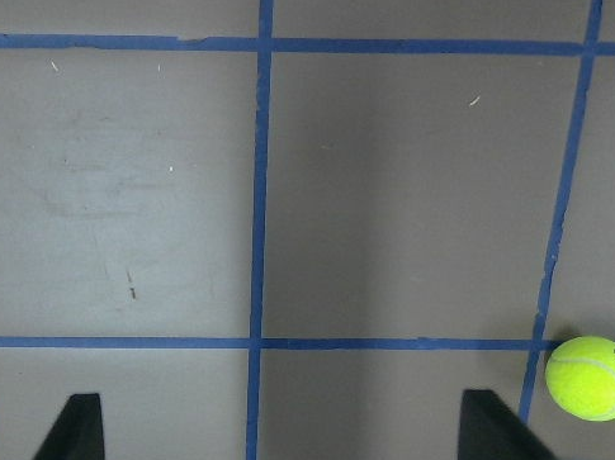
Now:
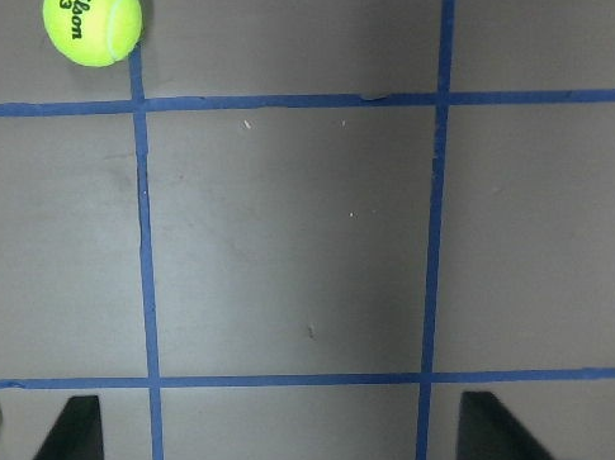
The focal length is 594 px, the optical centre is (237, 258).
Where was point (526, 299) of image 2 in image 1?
[359, 264]
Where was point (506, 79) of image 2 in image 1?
[332, 26]
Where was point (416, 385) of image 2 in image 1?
[245, 351]
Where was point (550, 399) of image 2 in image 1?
[387, 369]
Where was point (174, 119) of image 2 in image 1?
out of view
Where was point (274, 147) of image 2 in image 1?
[85, 92]
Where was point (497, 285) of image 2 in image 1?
[328, 248]
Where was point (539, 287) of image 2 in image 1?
[372, 251]
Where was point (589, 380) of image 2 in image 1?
[426, 350]
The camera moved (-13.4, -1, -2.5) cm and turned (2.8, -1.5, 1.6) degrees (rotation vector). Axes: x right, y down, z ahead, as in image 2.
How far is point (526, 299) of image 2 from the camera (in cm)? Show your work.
In image 1: (359, 264)
Lens distortion: small
Corrected for the turn = (359, 264) rotated by (-2.8, 1.5, -1.6) degrees = (376, 290)
Parallax in x = 376 - 526 = -150 px
Pixels from centre = 376 - 237 = 139 px
Depth = (focal length * move right - pixels from centre * move ahead) / parallax = (594 * (-13.4) - 139 * (-2.5)) / (-150) = (-7959.6 - (-347.5)) / (-150) = -7612.1 / (-150) = 50.7 cm
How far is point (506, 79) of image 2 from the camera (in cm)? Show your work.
In image 1: (332, 26)
Lens distortion: small
Corrected for the turn = (332, 26) rotated by (-2.8, 1.5, -1.6) degrees = (340, 55)
Parallax in x = 340 - 506 = -166 px
Pixels from centre = 340 - 237 = 103 px
Depth = (focal length * move right - pixels from centre * move ahead) / parallax = (594 * (-13.4) - 103 * (-2.5)) / (-166) = (-7959.6 - (-257.5)) / (-166) = -7702.1 / (-166) = 46.4 cm
